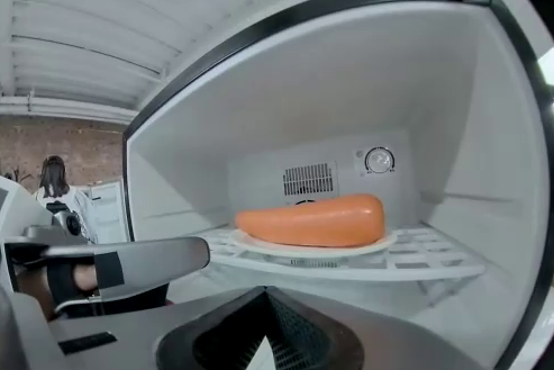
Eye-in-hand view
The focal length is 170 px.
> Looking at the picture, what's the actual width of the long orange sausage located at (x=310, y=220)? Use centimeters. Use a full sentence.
Width-wise, the long orange sausage located at (x=310, y=220) comes in at 4.1 centimeters.
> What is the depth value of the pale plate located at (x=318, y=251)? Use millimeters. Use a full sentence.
The depth of the pale plate located at (x=318, y=251) is 148 millimeters.
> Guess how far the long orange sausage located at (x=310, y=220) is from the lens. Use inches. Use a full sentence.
From the lens, the long orange sausage located at (x=310, y=220) is about 6.1 inches away.
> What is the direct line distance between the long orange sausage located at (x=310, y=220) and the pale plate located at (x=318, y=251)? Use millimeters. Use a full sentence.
The real-world distance between the long orange sausage located at (x=310, y=220) and the pale plate located at (x=318, y=251) is approximately 29 millimeters.
